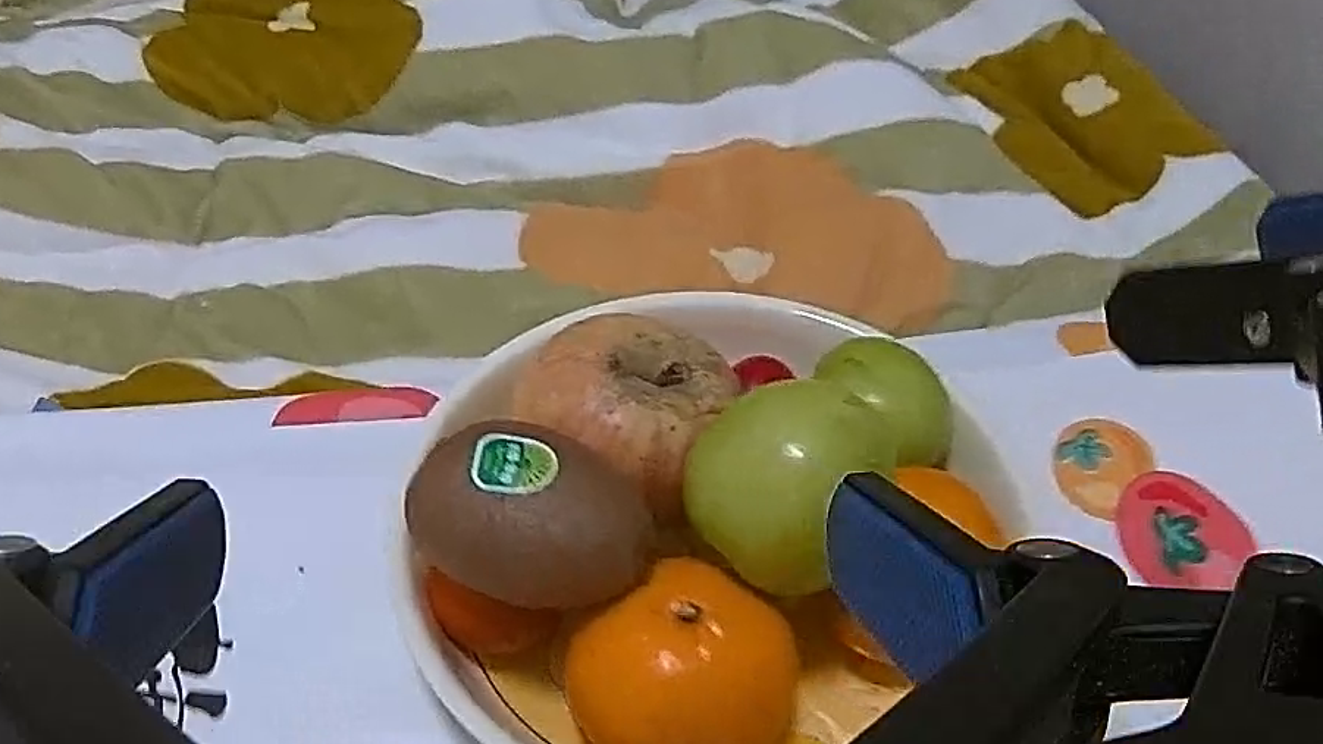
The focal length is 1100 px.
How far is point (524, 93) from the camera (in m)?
0.845
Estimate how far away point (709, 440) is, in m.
0.280
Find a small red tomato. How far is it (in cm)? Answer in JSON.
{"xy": [1182, 534], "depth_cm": 33.4}
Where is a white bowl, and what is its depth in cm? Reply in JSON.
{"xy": [455, 674], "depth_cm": 28.1}
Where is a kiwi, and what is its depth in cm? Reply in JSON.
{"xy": [522, 514], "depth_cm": 26.7}
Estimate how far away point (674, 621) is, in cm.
26.4
